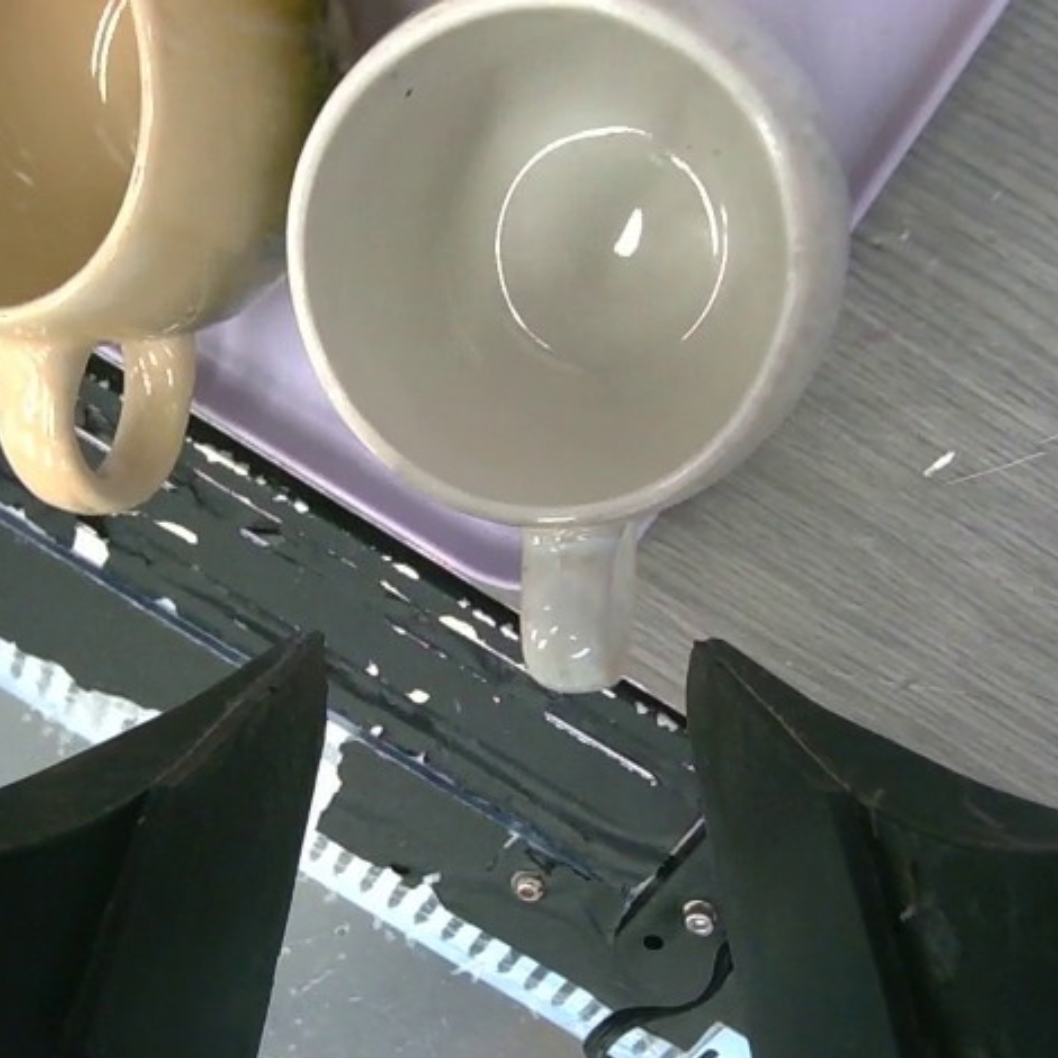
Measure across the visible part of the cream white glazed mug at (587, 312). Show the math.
Real span ≈ 8.2 cm
Opposite edges: (311, 138), (772, 429)
Apparent span = √((772 − 311)² + (429 − 138)²) = 545 px
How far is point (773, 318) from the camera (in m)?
0.128
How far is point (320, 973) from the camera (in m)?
0.324
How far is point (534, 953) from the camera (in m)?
0.296
